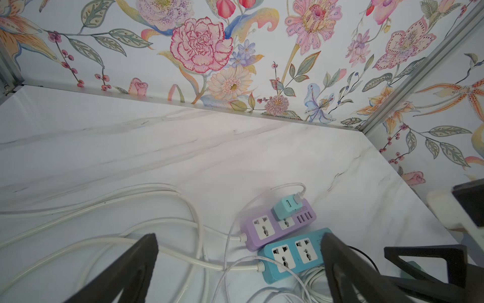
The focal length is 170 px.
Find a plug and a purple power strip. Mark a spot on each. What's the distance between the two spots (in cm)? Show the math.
Plug: at (290, 204), depth: about 30.2 cm
Purple power strip: at (263, 228), depth: about 30.8 cm
Gap in the image plane: about 6.4 cm
Depth gap = 30.8 - 30.2 = 0.6 cm
Distance = sqrt(gap in the image plane^2 + depth gap^2) = sqrt(6.4^2 + 0.6^2) = 6.4 cm
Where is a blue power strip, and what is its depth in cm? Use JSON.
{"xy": [296, 251], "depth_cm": 29.2}
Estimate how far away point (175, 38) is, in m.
0.422
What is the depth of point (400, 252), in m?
0.222
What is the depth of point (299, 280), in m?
0.263
